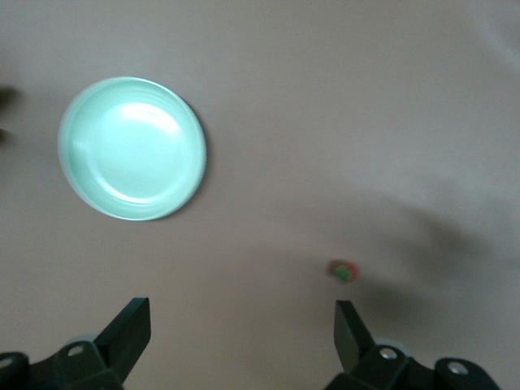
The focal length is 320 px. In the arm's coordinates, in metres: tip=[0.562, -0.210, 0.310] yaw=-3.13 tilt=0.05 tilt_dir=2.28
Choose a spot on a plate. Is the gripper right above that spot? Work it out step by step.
Plate: pixel (132, 149)
Spot straight below the gripper: (249, 213)
Error right in the image ≈ -0.170 m
Error up in the image ≈ 0.101 m
Image right, in the arm's axes = (cos(yaw), sin(yaw)) = (cos(-3.13), sin(-3.13)) = (-1.000, -0.012)
Image up, in the arm's axes = (-sin(yaw), cos(yaw)) = (0.012, -1.000)
Move = error right × image right + error up × image up = -0.170 × (-1.000, -0.012) + 0.101 × (0.012, -1.000) = (0.171, -0.099) m
New position = tip + move = (0.562, -0.210) + (0.171, -0.099) = (0.733, -0.309) m
Length of the move = √(0.171² + (-0.099)²) = 0.198 m
Lined up (within 0.02 m)? 0.198 ≥ 0.02, so no
